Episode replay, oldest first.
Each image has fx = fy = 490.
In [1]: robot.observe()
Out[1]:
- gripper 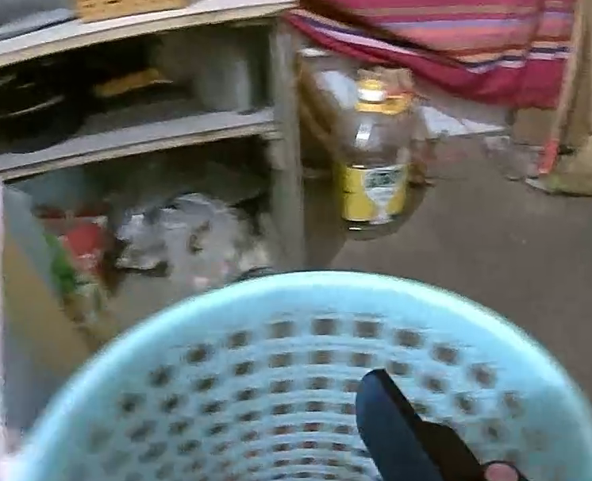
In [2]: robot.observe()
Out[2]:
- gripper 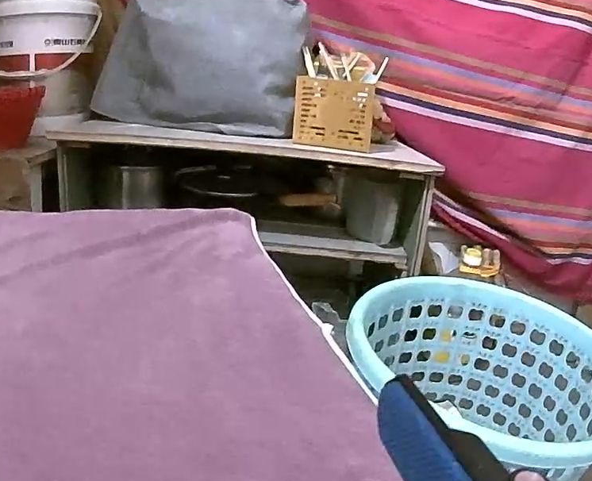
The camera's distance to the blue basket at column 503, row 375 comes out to forty-six centimetres.
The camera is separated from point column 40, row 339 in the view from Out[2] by thirty-one centimetres.
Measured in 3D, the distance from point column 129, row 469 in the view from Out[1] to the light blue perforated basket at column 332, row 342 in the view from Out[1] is thirteen centimetres.
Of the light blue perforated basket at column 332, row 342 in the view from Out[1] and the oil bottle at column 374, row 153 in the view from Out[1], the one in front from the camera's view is the light blue perforated basket.
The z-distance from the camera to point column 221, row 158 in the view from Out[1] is one hundred centimetres.
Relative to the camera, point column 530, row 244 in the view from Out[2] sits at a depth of one hundred thirty-seven centimetres.
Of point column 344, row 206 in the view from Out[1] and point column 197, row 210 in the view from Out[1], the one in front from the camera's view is point column 197, row 210 in the view from Out[1].
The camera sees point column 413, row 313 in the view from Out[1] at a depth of twenty-five centimetres.
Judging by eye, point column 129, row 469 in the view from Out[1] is twenty-three centimetres from the camera.
